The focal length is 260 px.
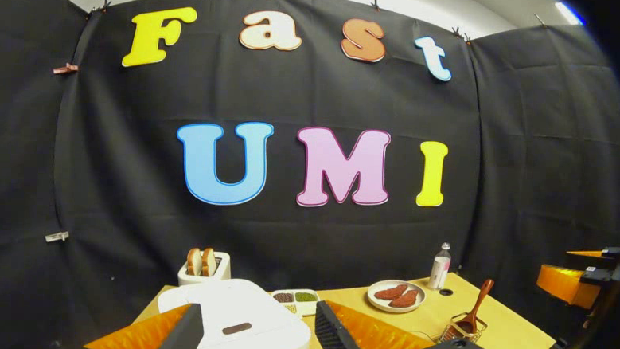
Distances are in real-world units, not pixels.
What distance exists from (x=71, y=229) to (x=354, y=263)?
110.6cm

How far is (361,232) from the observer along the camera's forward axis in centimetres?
92.4

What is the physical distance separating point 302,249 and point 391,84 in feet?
2.628

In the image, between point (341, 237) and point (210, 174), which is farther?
point (341, 237)

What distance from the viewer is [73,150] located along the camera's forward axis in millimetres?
642

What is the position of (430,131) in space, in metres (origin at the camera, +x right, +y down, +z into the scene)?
(0.518, -0.209, 0.979)

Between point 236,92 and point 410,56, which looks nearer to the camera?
point 236,92

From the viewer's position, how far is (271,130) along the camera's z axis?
86.0 centimetres

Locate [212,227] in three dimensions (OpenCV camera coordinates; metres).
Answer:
(-0.329, 0.207, 0.809)

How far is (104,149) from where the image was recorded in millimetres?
694

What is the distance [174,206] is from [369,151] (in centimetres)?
73.8

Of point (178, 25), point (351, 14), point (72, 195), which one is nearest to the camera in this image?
point (72, 195)

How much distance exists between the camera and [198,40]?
79.2 centimetres

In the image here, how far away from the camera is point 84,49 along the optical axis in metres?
0.643

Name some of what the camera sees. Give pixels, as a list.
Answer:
- wooden spoon (473, 306)
- small dark oval button (236, 328)

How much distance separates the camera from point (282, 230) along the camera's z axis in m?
0.860

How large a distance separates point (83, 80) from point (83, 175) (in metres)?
0.459

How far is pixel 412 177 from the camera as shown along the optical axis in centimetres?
97.1
